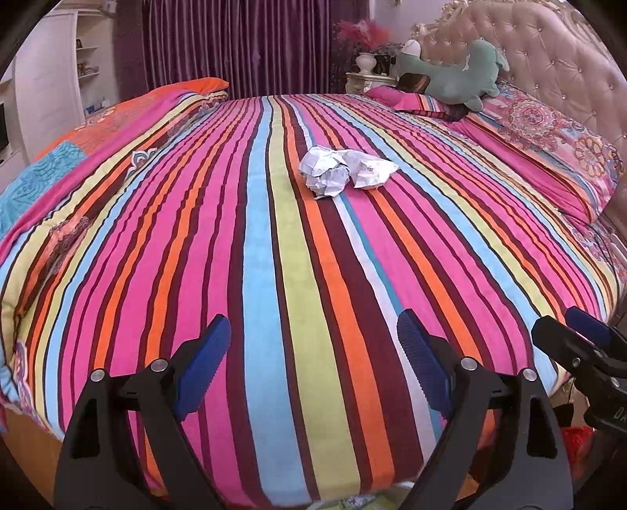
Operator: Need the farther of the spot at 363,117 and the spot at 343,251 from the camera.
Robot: spot at 363,117
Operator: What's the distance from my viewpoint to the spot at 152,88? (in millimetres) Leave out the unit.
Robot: 1815
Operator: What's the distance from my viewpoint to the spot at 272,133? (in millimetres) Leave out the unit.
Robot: 547
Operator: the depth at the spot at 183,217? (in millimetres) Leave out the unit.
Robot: 292
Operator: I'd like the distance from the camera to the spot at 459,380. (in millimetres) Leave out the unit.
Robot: 60
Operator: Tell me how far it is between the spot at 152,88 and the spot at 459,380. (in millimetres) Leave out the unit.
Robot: 3265
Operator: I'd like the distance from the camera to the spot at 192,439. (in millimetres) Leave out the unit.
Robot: 120
